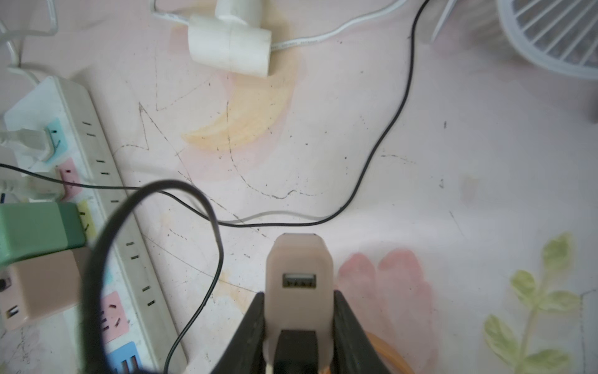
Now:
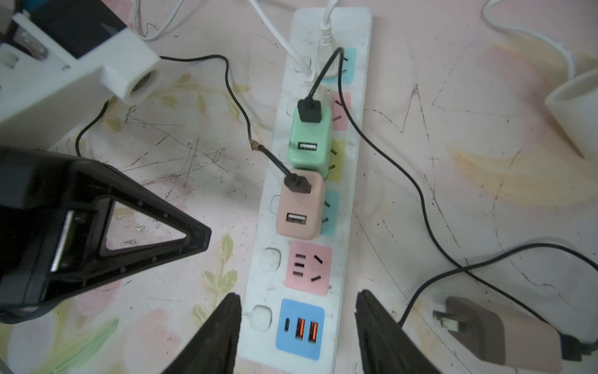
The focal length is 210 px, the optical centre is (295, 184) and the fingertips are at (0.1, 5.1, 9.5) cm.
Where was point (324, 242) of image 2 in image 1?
[110, 290]
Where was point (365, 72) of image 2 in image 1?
[76, 129]
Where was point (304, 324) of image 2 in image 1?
[127, 364]
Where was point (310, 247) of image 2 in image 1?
[104, 301]
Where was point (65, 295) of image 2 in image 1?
out of view
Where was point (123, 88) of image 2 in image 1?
out of view
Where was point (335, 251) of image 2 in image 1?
[119, 290]
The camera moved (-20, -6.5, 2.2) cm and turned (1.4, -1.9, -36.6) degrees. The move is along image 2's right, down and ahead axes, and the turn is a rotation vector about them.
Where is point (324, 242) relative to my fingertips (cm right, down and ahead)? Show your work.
Match in image 1: (110, 290)
Lens distortion: small
Corrected for the turn = (110, 290) rotated by (-1.4, 1.9, 36.6) degrees = (94, 166)
Shift in x = 94 - 324 = -230 px
Pixels from centre = 94 - 295 = -201 px
Depth = (focal length * move right - pixels from centre * move ahead) / shift = (210 * (-20) - (-201) * 2.2) / (-230) = (-4200 - (-442.2)) / (-230) = -3757.8 / (-230) = 16.3 cm
Right of the camera ~ 2.2 cm
Down from the camera ~ 4.2 cm
Offset = (right, down, depth) - fingertips = (2.2, 4.2, 16.3) - (0.1, 5.1, 9.5) = (2.1, -0.9, 6.8) cm
Between the fingers? no
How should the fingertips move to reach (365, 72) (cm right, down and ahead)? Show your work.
Match in image 1: (76, 129)
Lens distortion: small
Corrected for the turn = (76, 129) rotated by (-1.4, 1.9, 36.6) degrees = (163, 23)
Shift in x = 163 - 365 = -202 px
Pixels from centre = 163 - 295 = -132 px
Depth = (focal length * move right - pixels from centre * move ahead) / shift = (210 * (-20) - (-132) * 2.2) / (-202) = (-4200 - (-290.4)) / (-202) = -3909.6 / (-202) = 19.4 cm
Right of the camera ~ 6.5 cm
Down from the camera ~ -9.7 cm
Offset = (right, down, depth) - fingertips = (6.5, -9.7, 19.4) - (0.1, 5.1, 9.5) = (6.4, -14.8, 9.9) cm
Between the fingers? no
